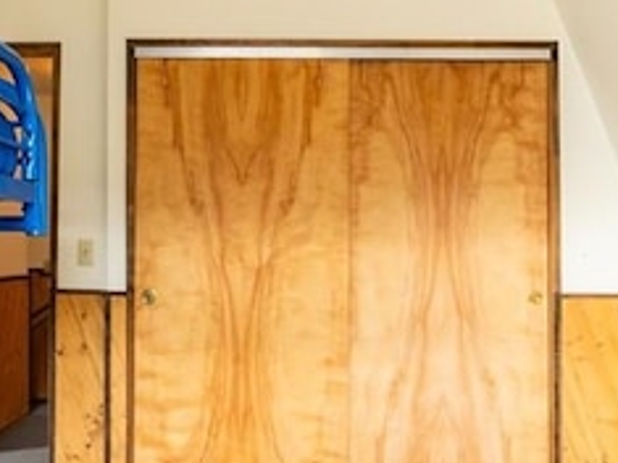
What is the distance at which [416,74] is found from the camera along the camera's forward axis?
317 centimetres

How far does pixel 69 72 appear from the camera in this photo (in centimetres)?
309

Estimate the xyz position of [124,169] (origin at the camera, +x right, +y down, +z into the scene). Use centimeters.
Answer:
(-83, -27, 305)

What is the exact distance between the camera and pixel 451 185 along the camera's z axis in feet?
10.4

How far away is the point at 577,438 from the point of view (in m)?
3.14

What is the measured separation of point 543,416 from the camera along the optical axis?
3.16 meters

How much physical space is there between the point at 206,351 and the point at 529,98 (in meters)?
1.82

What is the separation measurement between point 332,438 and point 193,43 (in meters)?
1.85

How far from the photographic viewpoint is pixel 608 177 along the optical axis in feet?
10.6

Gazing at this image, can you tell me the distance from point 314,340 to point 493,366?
0.80 m

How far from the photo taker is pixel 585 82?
3.22 m

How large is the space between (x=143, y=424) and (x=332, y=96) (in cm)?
168

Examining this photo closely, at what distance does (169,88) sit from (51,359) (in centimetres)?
132

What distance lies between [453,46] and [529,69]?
36 cm

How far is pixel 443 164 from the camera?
10.4ft

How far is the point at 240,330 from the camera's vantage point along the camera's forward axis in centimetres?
307

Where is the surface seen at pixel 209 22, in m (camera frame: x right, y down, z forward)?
(-0.45, -0.92, 3.09)

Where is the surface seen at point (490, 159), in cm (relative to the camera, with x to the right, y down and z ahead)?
(79, -31, 318)
